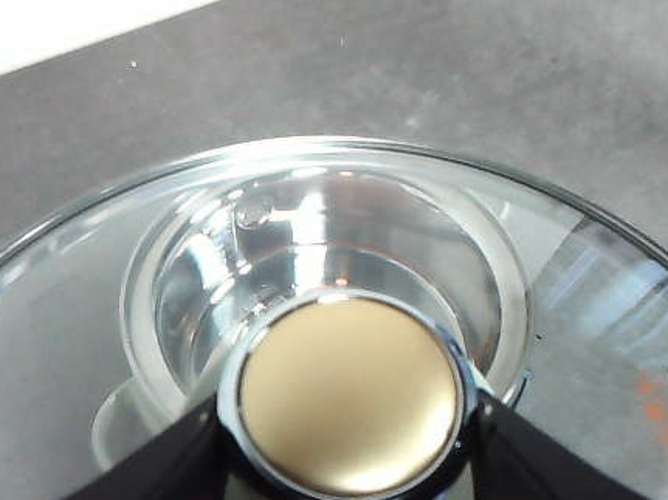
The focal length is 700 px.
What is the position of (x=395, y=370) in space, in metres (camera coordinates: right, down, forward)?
(0.010, 0.020, 0.113)

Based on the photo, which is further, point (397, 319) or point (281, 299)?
point (281, 299)

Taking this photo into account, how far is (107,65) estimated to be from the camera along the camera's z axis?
726 millimetres

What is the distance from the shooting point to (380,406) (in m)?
0.11

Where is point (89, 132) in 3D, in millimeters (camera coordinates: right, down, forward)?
(-228, -110, 666)

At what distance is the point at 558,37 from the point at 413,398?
739 mm

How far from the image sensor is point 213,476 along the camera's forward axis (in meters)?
0.11

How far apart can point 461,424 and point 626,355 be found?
1.540 ft

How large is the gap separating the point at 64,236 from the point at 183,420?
0.321 ft

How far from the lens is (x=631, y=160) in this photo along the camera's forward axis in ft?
2.15

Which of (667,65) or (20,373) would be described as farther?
(667,65)

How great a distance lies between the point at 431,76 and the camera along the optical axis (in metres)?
0.72

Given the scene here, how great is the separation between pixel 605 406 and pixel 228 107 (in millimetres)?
432

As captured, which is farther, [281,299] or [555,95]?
[555,95]

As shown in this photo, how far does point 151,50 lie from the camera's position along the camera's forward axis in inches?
29.12

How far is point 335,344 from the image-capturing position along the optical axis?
0.381 feet

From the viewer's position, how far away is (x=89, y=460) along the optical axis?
0.46 metres
